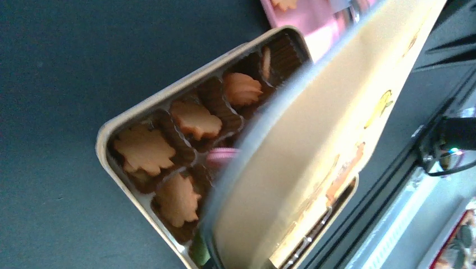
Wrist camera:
**Which sits closer to the frame's right border: the lid or the cookie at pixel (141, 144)?**
The lid.

**Sweeping the cookie closer to the lid: fingers go on which side of the cookie, left or right, in the camera view?**
Left.

**Someone says the cookie is nearer to the camera than the lid. Are they right?**
No.

**If a cord tied at the lens exactly reached the cookie, would it be too short for the lid?**
No.

